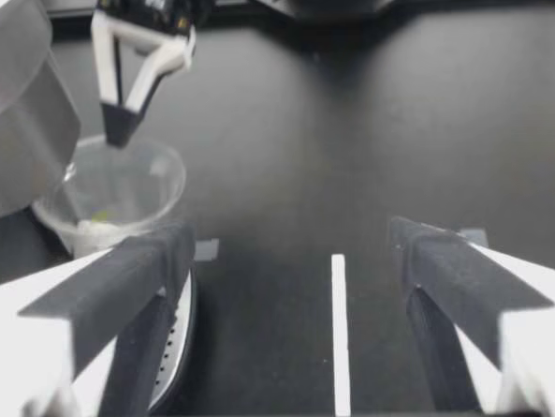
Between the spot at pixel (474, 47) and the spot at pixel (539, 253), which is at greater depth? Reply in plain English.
Of the spot at pixel (474, 47) and the spot at pixel (539, 253), the more distant from the viewpoint is the spot at pixel (474, 47).
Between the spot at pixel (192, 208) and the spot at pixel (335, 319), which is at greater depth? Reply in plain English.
Of the spot at pixel (192, 208) and the spot at pixel (335, 319), the more distant from the viewpoint is the spot at pixel (192, 208).
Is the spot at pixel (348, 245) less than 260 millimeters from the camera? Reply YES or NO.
NO
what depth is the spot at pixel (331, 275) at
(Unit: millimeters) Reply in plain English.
Seen from the camera, the spot at pixel (331, 275) lies at a depth of 447 millimeters.
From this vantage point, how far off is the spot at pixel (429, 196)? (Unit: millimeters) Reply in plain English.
The spot at pixel (429, 196) lies at roughly 481 millimeters from the camera.
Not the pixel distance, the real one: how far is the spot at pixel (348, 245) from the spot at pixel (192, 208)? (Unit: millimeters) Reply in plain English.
The spot at pixel (192, 208) lies at a distance from the spot at pixel (348, 245) of about 136 millimeters.
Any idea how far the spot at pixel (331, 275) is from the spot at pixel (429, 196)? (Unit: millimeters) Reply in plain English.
The segment joining the spot at pixel (331, 275) and the spot at pixel (429, 196) has a length of 107 millimeters.
